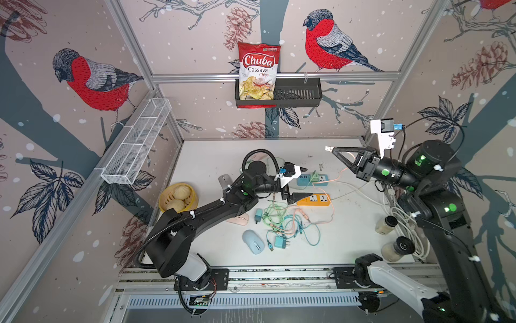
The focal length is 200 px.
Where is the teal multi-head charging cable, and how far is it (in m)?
(283, 231), 0.854 m
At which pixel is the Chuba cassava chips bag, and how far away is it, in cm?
(258, 63), 84.4 cm
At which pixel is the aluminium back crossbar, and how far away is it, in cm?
(277, 75), 89.1 cm
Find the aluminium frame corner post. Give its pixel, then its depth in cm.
(122, 22), 75.6 cm
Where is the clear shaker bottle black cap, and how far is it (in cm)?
(385, 226), 81.2 cm
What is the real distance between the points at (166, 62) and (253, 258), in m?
0.956
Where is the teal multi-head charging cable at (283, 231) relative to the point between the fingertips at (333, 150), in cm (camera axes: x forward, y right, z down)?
34.2, -9.8, 34.3
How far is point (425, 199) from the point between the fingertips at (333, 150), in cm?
21.1
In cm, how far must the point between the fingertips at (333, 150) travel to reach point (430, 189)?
21.2
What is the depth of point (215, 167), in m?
1.099
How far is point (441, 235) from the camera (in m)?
0.376
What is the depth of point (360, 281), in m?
0.680
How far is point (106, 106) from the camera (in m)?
0.717
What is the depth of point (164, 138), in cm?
111.0
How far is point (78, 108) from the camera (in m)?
0.605
